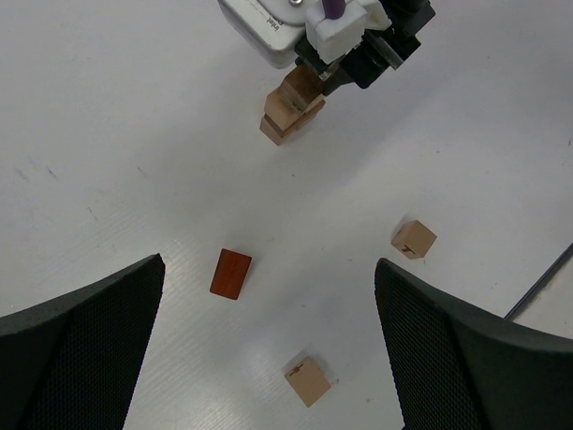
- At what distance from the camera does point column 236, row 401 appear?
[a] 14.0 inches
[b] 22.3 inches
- a
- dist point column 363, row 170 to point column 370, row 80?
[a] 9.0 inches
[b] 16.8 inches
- a
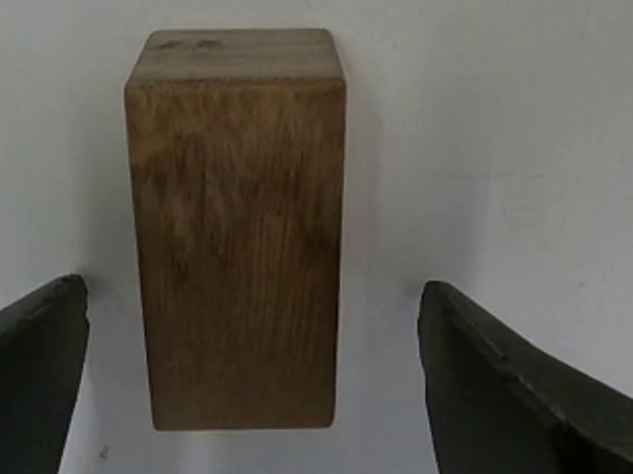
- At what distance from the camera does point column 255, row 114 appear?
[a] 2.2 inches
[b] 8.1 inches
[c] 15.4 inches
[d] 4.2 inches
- d
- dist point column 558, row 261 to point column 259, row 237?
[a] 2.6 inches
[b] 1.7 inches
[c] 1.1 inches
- a
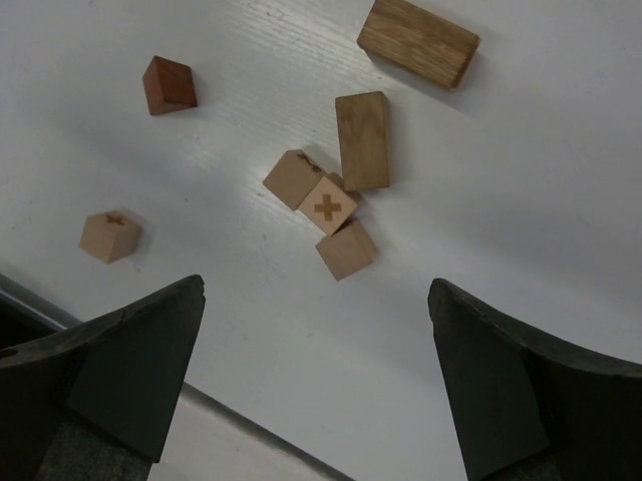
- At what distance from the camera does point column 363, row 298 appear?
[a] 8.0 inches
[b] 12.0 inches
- b
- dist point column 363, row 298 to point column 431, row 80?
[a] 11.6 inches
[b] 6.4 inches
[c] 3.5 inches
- b
